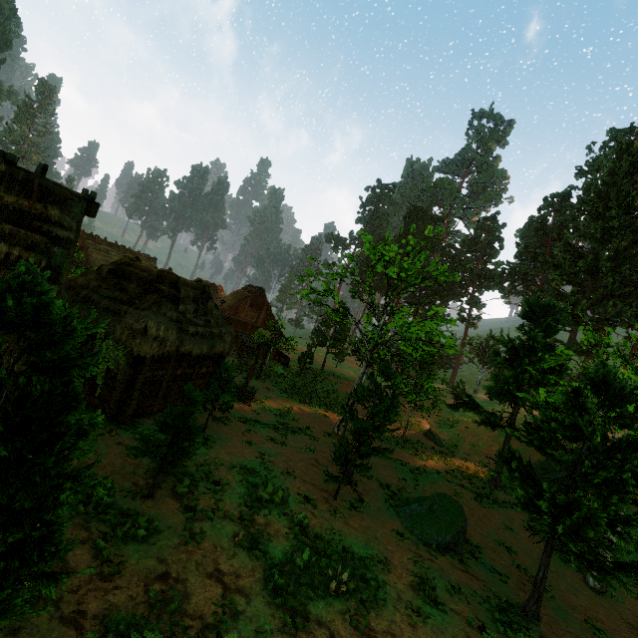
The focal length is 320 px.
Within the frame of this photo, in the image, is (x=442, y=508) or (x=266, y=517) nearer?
(x=266, y=517)

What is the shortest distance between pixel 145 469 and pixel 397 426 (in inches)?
884

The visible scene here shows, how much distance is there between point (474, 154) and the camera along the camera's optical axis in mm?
69000

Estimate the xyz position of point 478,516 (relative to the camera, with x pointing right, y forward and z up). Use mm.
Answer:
(8166, 16281, -10099)

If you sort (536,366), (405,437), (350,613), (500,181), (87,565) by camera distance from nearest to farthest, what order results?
(87,565) → (350,613) → (536,366) → (405,437) → (500,181)

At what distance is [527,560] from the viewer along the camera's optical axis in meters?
14.1

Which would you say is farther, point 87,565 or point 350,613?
point 350,613

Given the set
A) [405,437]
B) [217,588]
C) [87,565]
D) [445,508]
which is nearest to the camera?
[87,565]

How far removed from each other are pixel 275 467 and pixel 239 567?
6.10 metres

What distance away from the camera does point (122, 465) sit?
10812 mm

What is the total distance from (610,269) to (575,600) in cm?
3494

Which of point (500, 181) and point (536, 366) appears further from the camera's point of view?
point (500, 181)

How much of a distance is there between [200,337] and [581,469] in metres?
16.4

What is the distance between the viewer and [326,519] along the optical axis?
12.0m

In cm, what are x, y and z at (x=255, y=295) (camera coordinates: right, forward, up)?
(-755, 3803, 279)

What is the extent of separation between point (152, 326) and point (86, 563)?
8.05 metres

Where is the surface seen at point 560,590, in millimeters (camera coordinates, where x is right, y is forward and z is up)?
(9627, 12703, -10818)

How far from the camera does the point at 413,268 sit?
58.6 feet

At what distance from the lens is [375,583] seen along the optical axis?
9.64 m

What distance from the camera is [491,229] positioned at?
54438mm

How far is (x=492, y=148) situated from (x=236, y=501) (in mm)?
85033

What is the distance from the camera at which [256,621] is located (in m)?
7.34

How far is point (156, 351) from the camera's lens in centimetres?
1327
